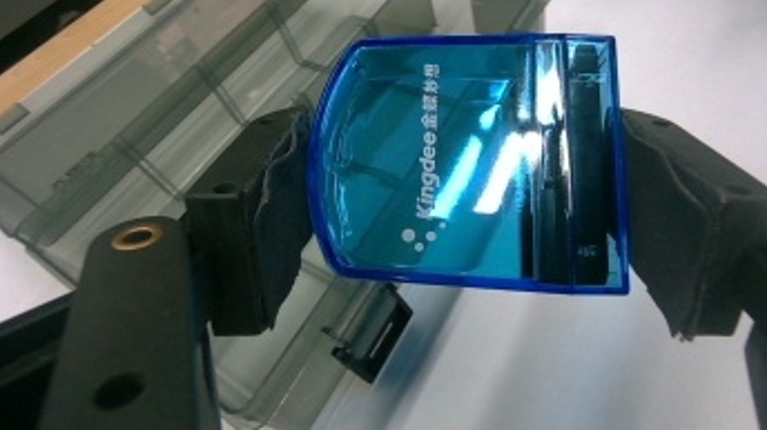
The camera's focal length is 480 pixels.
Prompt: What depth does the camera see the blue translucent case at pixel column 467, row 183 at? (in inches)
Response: 3.7 in.

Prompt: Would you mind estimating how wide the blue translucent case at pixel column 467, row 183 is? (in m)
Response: 0.061 m.

